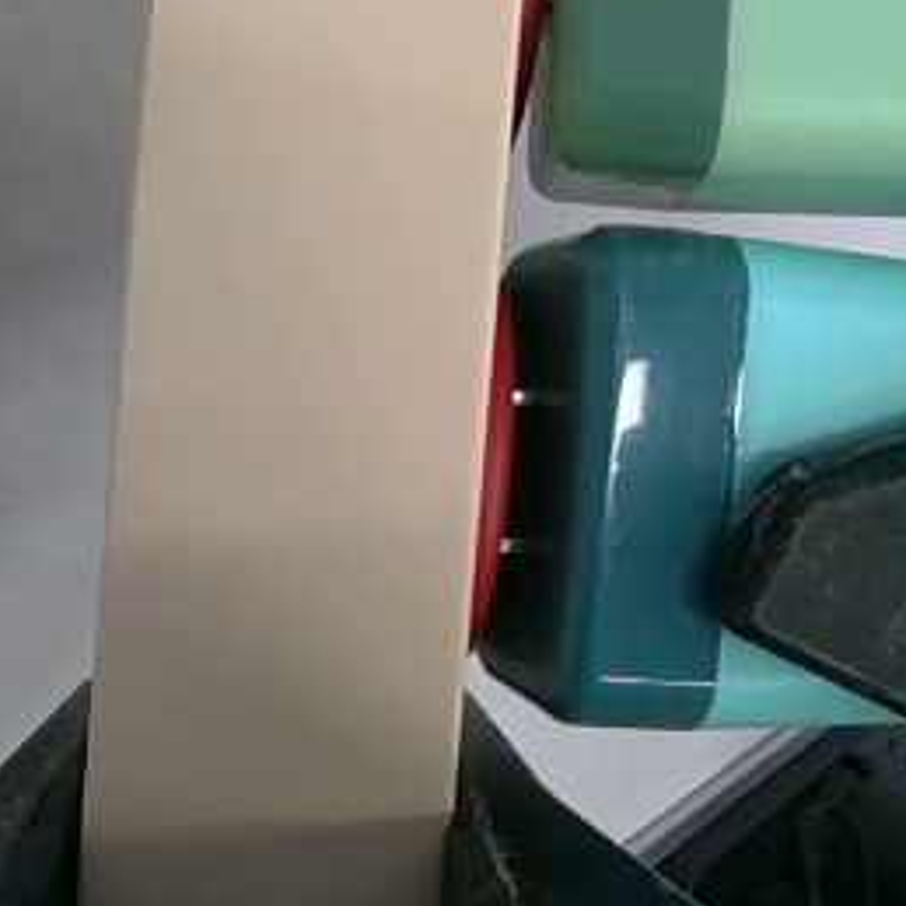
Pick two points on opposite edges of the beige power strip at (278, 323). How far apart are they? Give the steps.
Real span ≈ 2.5 cm
Opposite edges: (128, 311), (487, 340)
Span in the image = √((487 − 128)² + (340 − 311)²) = 360 px
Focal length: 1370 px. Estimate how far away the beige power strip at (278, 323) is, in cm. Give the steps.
Depth = focal length × real span / span in the image = 1370 × 2.5 / 360 = 9.5 cm
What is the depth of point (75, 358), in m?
0.177
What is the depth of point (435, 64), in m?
0.092
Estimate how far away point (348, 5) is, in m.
0.091
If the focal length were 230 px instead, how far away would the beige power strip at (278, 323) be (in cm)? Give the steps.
Depth = focal length × real span / span in the image = 230 × 2.5 / 360 = 1.6 cm
